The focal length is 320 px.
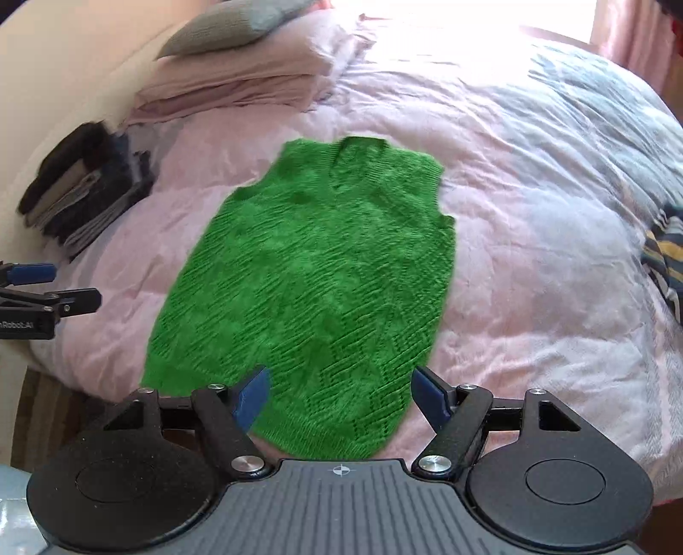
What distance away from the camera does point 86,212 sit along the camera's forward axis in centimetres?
58.9

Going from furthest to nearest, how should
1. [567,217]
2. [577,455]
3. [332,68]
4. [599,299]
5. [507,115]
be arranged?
1. [332,68]
2. [507,115]
3. [567,217]
4. [599,299]
5. [577,455]

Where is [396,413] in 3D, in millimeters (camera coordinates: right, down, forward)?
(62, 132, 342)

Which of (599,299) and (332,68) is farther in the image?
(332,68)

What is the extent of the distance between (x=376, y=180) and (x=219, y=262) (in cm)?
29.9

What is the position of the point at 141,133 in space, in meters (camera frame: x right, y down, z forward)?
(-0.675, -0.550, 0.805)

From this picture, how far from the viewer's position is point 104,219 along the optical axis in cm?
63.6

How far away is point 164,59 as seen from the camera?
0.732m

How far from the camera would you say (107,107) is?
77.6 cm

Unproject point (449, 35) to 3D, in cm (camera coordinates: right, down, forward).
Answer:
(40.3, -98.4, 83.7)

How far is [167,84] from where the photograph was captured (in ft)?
2.420

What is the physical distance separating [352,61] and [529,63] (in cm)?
59.2

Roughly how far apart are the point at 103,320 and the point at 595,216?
0.946m

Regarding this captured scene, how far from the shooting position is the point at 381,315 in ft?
1.314

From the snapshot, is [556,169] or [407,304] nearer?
[407,304]

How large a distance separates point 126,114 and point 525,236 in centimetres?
129.3

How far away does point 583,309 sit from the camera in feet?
1.178

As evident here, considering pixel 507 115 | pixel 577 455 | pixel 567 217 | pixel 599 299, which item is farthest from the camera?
pixel 507 115

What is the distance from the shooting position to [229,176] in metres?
0.630

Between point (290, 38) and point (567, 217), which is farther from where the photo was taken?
point (290, 38)

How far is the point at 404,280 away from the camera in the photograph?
417 millimetres

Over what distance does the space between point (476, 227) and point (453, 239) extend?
0.058 m

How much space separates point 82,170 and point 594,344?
1.046m
